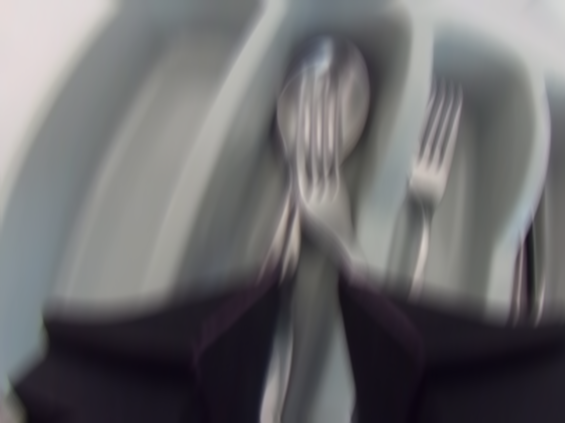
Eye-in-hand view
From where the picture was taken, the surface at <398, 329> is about 6 cm away.
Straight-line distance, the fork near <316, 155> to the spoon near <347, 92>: 4 cm.
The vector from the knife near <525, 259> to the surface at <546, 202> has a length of 4 cm.
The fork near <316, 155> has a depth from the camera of 14 cm.
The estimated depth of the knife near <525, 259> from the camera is 13 cm.
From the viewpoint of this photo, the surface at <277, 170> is 15 cm away.
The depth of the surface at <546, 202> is 14 cm.
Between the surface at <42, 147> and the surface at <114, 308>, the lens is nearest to the surface at <42, 147>.
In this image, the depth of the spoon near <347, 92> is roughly 14 cm.
